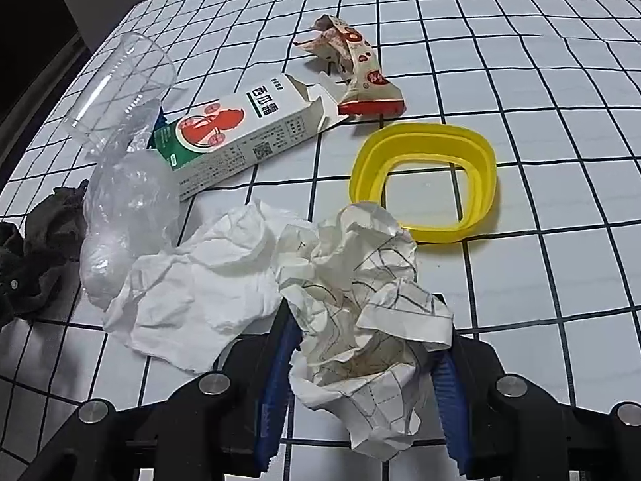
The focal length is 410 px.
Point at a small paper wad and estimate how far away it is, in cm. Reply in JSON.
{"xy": [372, 326], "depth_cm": 8.9}
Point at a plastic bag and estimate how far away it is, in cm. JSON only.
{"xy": [133, 191], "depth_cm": 18.7}
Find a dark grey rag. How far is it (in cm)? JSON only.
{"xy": [55, 227], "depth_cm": 20.9}
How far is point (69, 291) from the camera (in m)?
0.210
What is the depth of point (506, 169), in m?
0.216
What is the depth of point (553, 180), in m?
0.206
